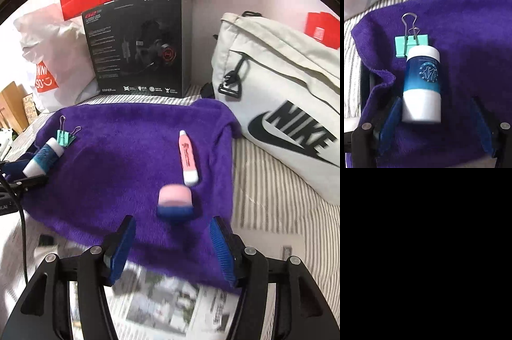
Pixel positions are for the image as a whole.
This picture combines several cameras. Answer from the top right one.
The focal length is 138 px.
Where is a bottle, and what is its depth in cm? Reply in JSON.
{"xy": [421, 83], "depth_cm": 11.9}
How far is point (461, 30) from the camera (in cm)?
20.0
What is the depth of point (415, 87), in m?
0.118
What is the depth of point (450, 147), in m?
0.116
